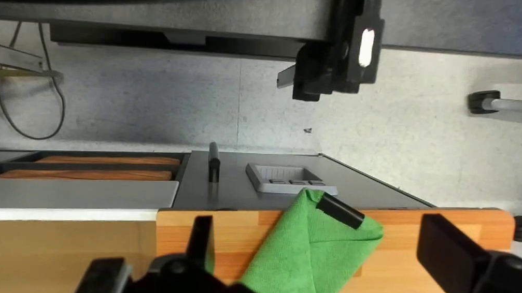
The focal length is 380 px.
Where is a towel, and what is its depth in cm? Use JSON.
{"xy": [305, 254], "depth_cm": 38.3}
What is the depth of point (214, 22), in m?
0.230
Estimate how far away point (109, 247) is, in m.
0.482
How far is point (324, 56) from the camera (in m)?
0.243
